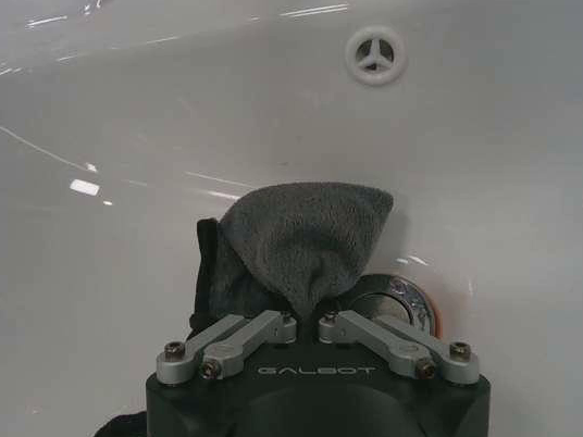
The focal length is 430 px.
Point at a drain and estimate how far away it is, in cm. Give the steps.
Pixel: (376, 58)
Endpoints: (346, 63), (404, 48)
Apparent span = sqrt((404 - 346)^2 + (63 - 48)^2) = 60 px
Real span ≈ 2.7 cm
Depth = focal length * real span / apparent span = 430 * 2.7 / 60 = 19.4 cm
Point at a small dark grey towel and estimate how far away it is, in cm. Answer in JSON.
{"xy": [294, 242], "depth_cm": 17.4}
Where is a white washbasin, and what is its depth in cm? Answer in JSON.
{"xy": [108, 126], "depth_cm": 26.1}
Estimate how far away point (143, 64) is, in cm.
23.5
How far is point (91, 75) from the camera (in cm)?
24.7
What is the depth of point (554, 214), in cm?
20.5
